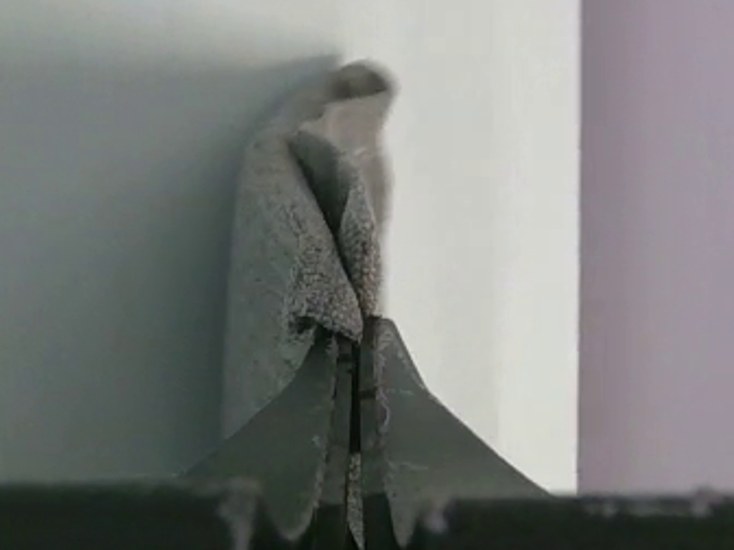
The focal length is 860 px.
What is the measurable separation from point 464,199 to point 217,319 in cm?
21.4

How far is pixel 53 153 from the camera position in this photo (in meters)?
0.228

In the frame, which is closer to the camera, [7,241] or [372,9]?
[7,241]

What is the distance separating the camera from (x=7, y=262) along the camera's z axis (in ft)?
0.717

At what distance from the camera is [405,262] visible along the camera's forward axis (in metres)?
0.414

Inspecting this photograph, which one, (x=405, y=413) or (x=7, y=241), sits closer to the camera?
(x=405, y=413)

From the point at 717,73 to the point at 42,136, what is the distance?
0.593m

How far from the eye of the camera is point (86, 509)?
3.5 centimetres

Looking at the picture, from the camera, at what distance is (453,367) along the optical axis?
477mm

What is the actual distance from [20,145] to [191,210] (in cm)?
6.8

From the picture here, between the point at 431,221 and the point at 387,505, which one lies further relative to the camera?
the point at 431,221

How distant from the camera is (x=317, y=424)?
0.098m

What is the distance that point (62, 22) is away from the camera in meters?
0.225

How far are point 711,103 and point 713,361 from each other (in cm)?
21.6

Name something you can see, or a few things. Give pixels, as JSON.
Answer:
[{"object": "napkin", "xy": [306, 241]}]

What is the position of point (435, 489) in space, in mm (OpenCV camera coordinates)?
(6, 19, 80)

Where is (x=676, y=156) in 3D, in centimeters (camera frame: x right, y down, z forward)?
(25.5, -10.0, 70.3)

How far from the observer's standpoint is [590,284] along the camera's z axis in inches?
29.90
